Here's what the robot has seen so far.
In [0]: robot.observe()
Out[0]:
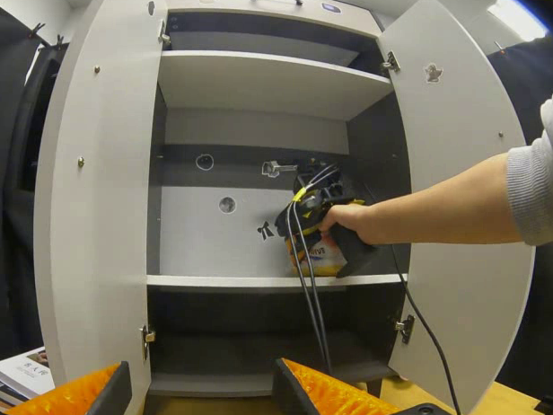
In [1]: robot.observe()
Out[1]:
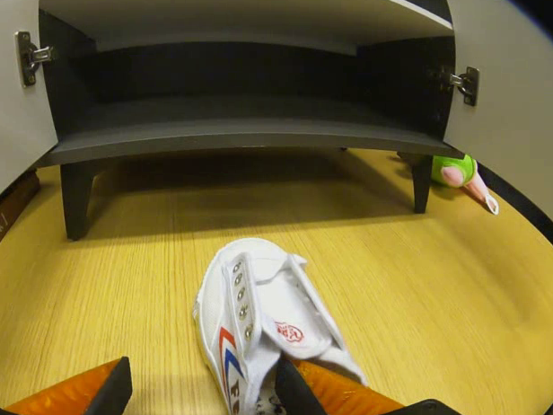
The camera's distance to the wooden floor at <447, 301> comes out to 236 millimeters.
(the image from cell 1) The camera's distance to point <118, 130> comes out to 227 millimeters.
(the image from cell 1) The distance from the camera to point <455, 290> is 250 millimeters.
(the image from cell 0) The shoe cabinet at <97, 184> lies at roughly 204 millimeters from the camera.
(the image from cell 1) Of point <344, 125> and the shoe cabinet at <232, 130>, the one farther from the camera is point <344, 125>.
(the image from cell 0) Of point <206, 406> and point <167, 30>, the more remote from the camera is point <167, 30>.
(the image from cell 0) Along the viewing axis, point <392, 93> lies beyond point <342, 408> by 452 millimeters.
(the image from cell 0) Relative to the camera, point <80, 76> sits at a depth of 153 millimeters.
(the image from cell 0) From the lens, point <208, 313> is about 585 millimeters away.
